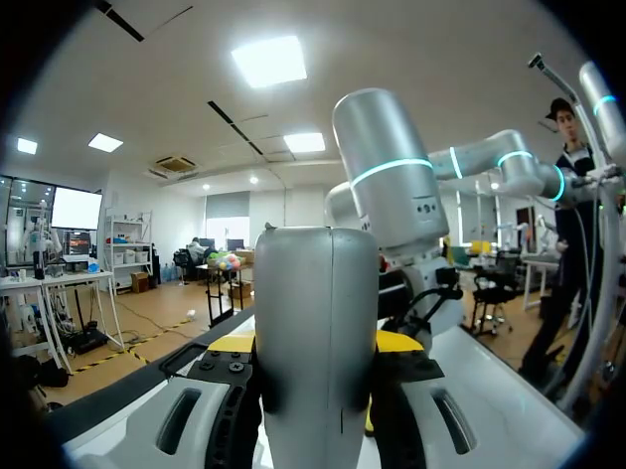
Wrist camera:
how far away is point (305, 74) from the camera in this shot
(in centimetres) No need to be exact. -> 158 centimetres
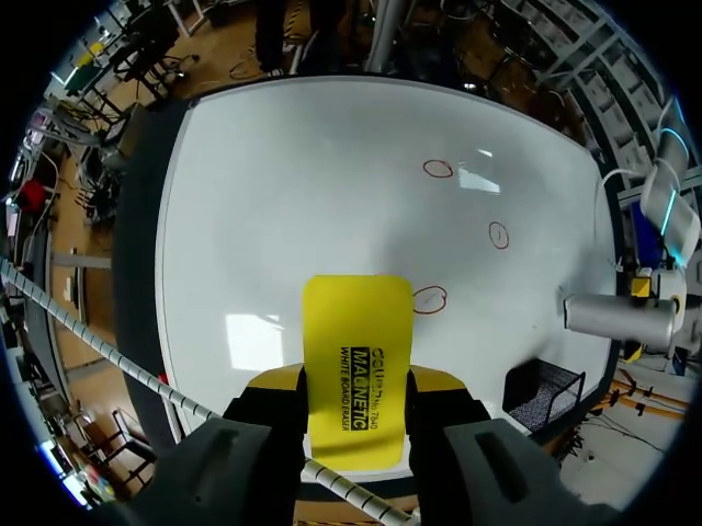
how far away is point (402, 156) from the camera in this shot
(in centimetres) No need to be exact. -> 25 centimetres
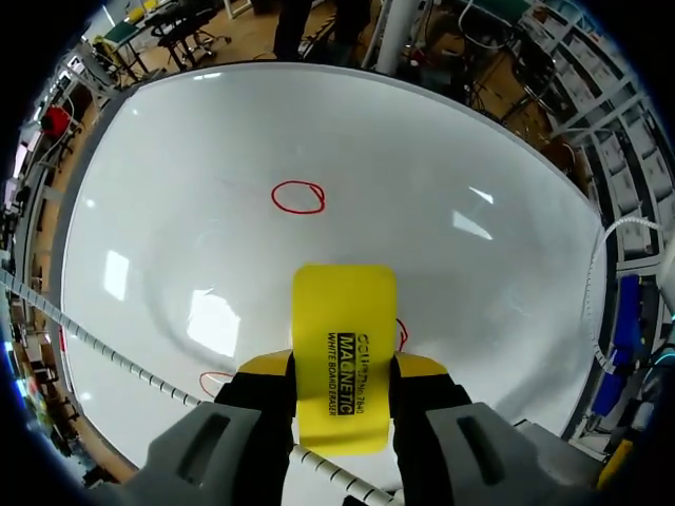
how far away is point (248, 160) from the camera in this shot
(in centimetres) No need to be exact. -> 15 centimetres
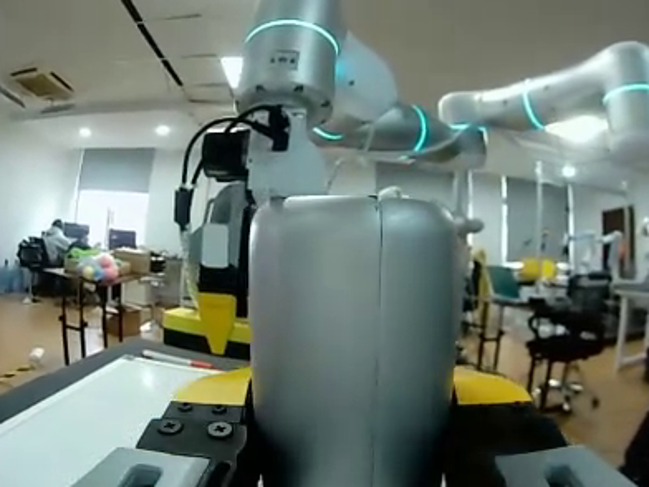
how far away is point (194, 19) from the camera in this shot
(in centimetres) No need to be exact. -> 211 centimetres
